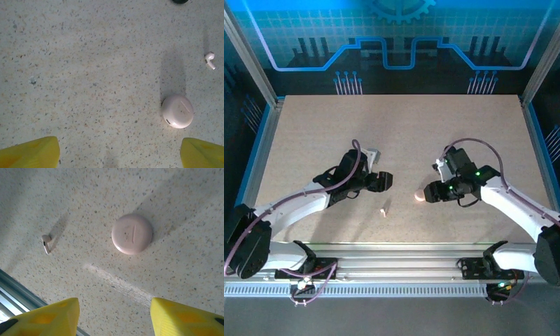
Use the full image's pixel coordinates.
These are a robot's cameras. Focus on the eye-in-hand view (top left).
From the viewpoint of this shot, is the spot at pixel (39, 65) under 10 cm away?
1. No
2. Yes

1

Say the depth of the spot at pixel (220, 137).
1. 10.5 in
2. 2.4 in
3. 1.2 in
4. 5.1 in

1

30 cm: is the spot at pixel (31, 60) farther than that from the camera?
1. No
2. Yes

1

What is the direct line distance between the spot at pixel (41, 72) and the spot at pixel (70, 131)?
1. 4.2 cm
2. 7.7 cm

2

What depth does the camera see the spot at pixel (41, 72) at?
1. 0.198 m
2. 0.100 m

1

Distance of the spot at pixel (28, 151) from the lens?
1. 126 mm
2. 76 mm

2

